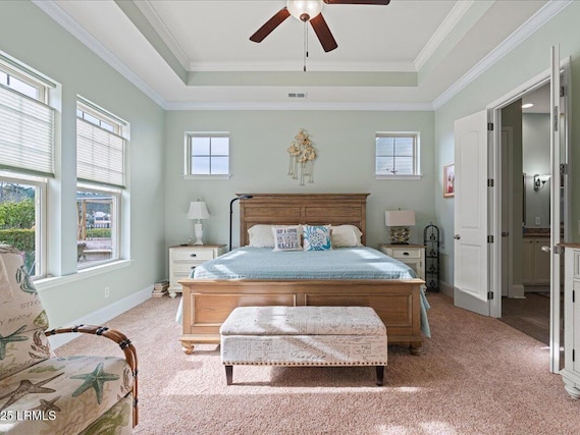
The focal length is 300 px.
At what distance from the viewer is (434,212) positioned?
190 inches

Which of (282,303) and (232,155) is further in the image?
(232,155)

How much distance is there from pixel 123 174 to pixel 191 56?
1809 millimetres

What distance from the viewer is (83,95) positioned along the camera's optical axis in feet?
10.1

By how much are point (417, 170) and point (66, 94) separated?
4.69 meters

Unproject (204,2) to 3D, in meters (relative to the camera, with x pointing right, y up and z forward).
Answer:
(-0.85, 2.14, 3.00)

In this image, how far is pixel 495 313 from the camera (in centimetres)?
337

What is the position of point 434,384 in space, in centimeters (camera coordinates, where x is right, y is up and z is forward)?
(102, -117, 205)

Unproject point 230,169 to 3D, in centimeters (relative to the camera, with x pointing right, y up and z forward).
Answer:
(-96, 78, 491)

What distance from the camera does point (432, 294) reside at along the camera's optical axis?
4.39 metres

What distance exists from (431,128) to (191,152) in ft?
13.2

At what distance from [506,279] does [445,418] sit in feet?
11.0

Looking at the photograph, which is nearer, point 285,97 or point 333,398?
point 333,398

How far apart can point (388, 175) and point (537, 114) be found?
104 inches

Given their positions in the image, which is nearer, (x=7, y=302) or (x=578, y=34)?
(x=7, y=302)

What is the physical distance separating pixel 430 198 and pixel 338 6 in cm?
315

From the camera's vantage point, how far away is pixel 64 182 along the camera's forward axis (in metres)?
2.88

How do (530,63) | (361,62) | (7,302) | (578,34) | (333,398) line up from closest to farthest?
(7,302)
(333,398)
(578,34)
(530,63)
(361,62)

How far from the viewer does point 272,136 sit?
192 inches

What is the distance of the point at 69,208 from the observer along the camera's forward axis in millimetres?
2953

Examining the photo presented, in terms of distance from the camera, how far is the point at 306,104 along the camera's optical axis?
189 inches

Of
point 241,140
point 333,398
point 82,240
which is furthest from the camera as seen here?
point 241,140

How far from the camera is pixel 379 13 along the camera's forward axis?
122 inches
